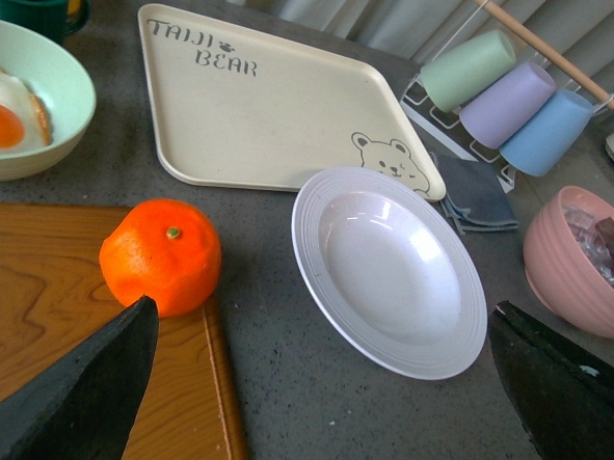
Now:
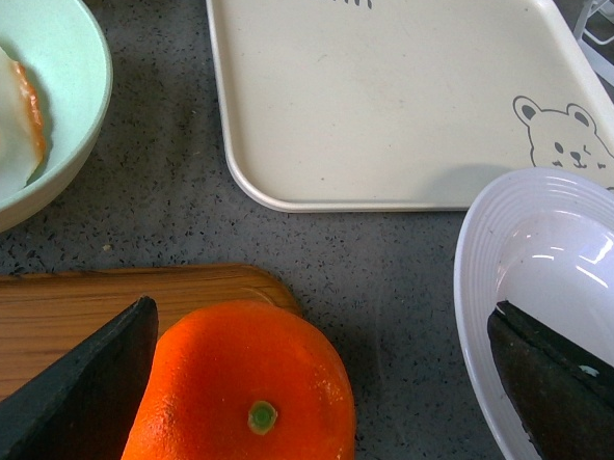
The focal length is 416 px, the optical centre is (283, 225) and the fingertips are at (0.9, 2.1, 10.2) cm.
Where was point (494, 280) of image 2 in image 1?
[322, 227]
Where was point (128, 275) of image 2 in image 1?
[98, 207]
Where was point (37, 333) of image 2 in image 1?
[49, 228]
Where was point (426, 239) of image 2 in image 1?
[286, 208]
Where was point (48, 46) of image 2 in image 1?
[53, 86]
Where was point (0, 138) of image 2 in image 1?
[26, 131]
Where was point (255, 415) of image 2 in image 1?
[170, 231]
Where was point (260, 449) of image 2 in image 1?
[172, 244]
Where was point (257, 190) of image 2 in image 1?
[176, 170]
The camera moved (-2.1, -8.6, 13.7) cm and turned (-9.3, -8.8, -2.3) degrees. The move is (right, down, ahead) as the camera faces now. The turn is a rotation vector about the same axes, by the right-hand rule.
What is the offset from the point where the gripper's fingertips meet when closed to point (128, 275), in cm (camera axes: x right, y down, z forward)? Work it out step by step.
Match in image 1: (98, 207)
Lens distortion: small
With the camera's turn undone = (98, 207) rotated by (9.3, 8.8, 2.3) degrees = (169, 135)
Disparity in y = 135 - 275 = -140 px
Pixels from centre = 135 - 225 = -90 px
Depth = (focal length * move down - pixels from centre * move ahead) / disparity = (416 * (-8.6) - (-90) * 13.7) / (-140) = (-3577.6 - (-1233)) / (-140) = -2344.6 / (-140) = 16.7 cm
Right of the camera = (x - centre x) * depth / focal length = (128 - 283) * 16.7 / 416 = -6.2 cm
Down from the camera = (y - centre y) * depth / focal length = (275 - 225) * 16.7 / 416 = 2.0 cm
Offset = (right, down, depth) - fingertips = (-6.2, 2.0, 16.7) - (0.9, 2.1, 10.2) = (-7.1, -0.1, 6.5) cm
Between the fingers? no
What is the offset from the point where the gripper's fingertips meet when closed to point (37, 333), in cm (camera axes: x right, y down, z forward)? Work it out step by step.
Match in image 1: (49, 228)
Lens distortion: small
With the camera's turn undone = (49, 228) rotated by (9.3, 8.8, 2.3) degrees = (126, 154)
Disparity in y = 154 - 333 = -179 px
Pixels from centre = 154 - 225 = -71 px
Depth = (focal length * move down - pixels from centre * move ahead) / disparity = (416 * (-8.6) - (-71) * 13.7) / (-179) = (-3577.6 - (-972.7)) / (-179) = -2604.9 / (-179) = 14.6 cm
Right of the camera = (x - centre x) * depth / focal length = (37 - 283) * 14.6 / 416 = -8.6 cm
Down from the camera = (y - centre y) * depth / focal length = (333 - 225) * 14.6 / 416 = 3.8 cm
Offset = (right, down, depth) - fingertips = (-8.6, 3.8, 14.6) - (0.9, 2.1, 10.2) = (-9.5, 1.7, 4.4) cm
Between the fingers? no
